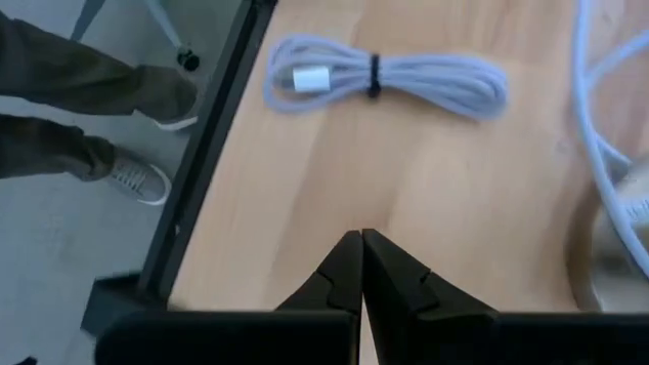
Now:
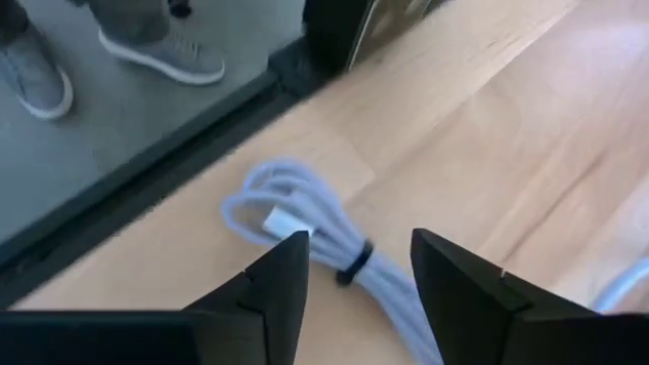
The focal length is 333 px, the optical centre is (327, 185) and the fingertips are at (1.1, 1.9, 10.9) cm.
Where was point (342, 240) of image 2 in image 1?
[354, 63]
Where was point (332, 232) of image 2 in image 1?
[343, 62]
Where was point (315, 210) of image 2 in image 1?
[324, 54]
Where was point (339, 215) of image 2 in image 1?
[343, 50]
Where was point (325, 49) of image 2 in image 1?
out of view
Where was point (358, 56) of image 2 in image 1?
out of view
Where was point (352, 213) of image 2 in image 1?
[359, 48]
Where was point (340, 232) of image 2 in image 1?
[349, 58]
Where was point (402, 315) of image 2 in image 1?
[440, 83]
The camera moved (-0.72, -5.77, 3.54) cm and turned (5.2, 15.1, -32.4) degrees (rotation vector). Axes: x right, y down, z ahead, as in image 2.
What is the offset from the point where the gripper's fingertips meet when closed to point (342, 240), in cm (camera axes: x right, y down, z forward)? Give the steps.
Match in image 1: (354, 63)
Lens distortion: small
With the camera's turn undone = (354, 63) rotated by (-5.2, -15.1, 32.4) degrees = (322, 104)
Disparity in y = 104 - 240 = -136 px
Pixels from centre = 104 - 185 = -81 px
Depth = (focal length · move down - pixels from centre · move ahead) / disparity = (333 · (-5.77) - (-81) · 3.54) / (-136) = (-1921.41 - (-286.74)) / (-136) = -1634.67 / (-136) = 12.0 cm
Right of the camera = (x - centre x) · depth / focal length = (342 - 327) · 12.0 / 333 = 0.5 cm
Down from the camera = (y - centre y) · depth / focal length = (240 - 185) · 12.0 / 333 = 2.0 cm
Offset = (right, down, depth) - fingertips = (0.5, 2.0, 12.0) - (1.1, 1.9, 10.9) = (-0.6, 0.1, 1.1) cm
Would the fingertips close on that exact spot? maybe
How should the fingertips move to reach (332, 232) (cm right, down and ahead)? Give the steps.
Match in image 1: (343, 62)
Lens distortion: small
With the camera's turn undone = (343, 62) rotated by (-5.2, -15.1, 32.4) degrees = (314, 97)
Disparity in y = 97 - 232 = -135 px
Pixels from centre = 97 - 185 = -88 px
Depth = (focal length · move down - pixels from centre · move ahead) / disparity = (333 · (-5.77) - (-88) · 3.54) / (-135) = (-1921.41 - (-311.52)) / (-135) = -1609.89 / (-135) = 11.9 cm
Right of the camera = (x - centre x) · depth / focal length = (332 - 327) · 11.9 / 333 = 0.2 cm
Down from the camera = (y - centre y) · depth / focal length = (232 - 185) · 11.9 / 333 = 1.7 cm
Offset = (right, down, depth) - fingertips = (0.2, 1.7, 11.9) - (1.1, 1.9, 10.9) = (-0.9, -0.2, 1.0) cm
Would the fingertips close on that exact spot? maybe
